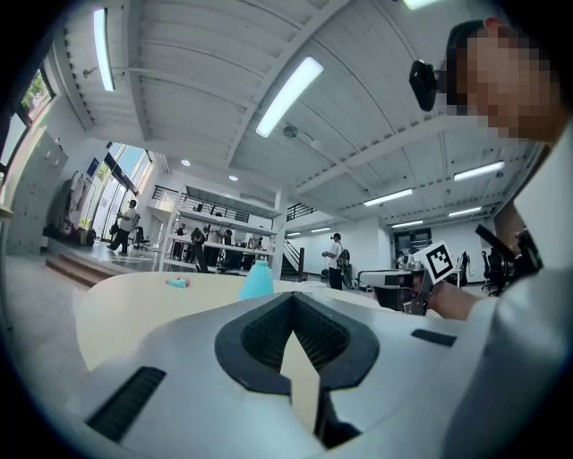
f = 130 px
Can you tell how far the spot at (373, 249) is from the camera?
4.414 m or so.
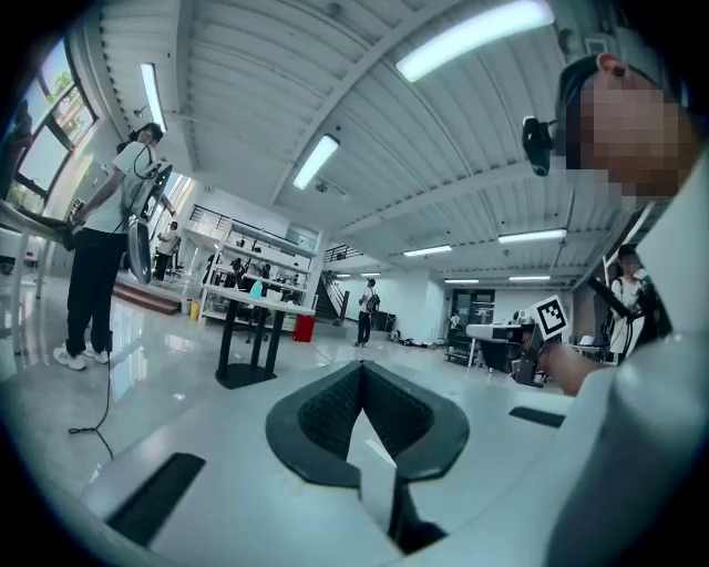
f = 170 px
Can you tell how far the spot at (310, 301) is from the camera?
3.691 m or so.
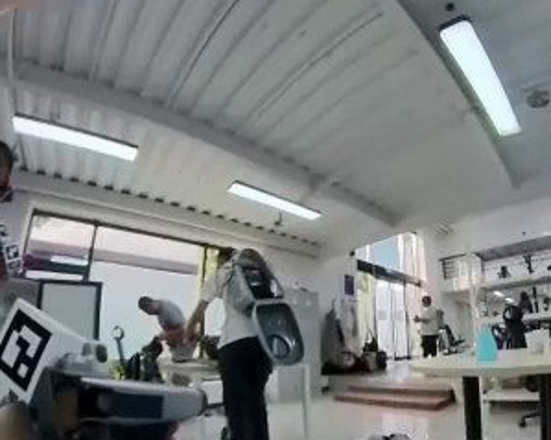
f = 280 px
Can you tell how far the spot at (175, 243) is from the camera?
4.744 m or so.
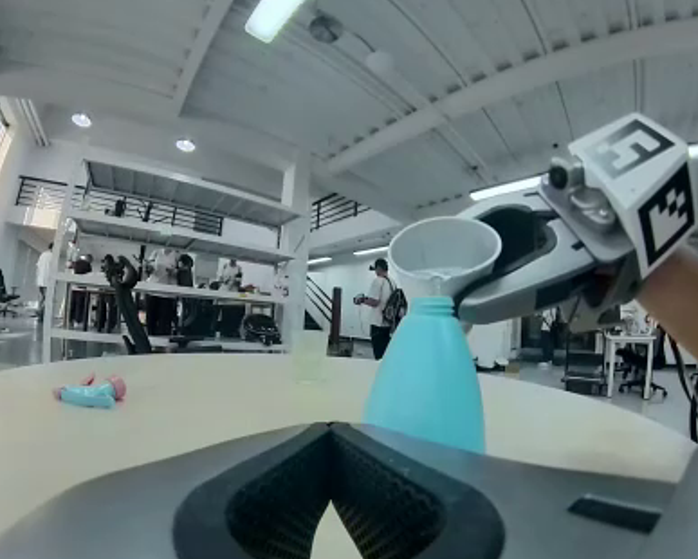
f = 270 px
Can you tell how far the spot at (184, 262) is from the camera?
2.521 m or so.
